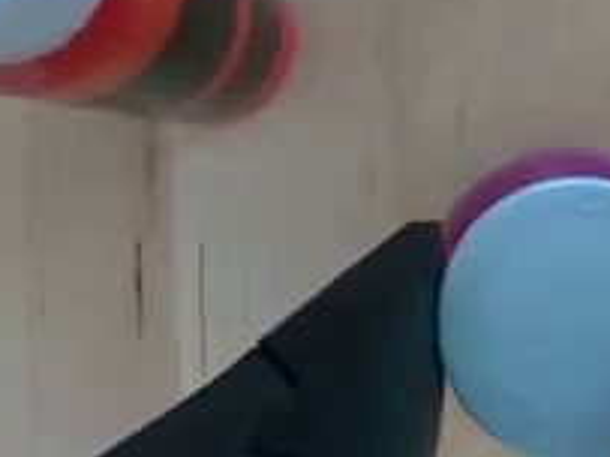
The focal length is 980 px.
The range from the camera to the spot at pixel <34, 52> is 11.9 cm.
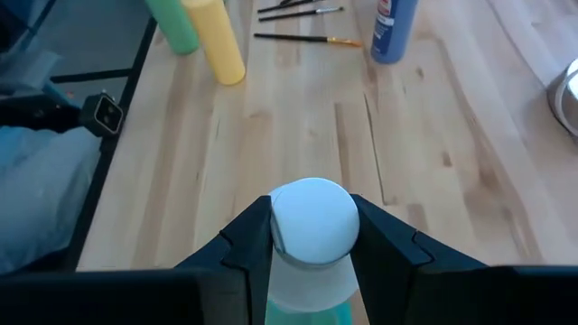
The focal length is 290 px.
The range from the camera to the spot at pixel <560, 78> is 36.4 cm.
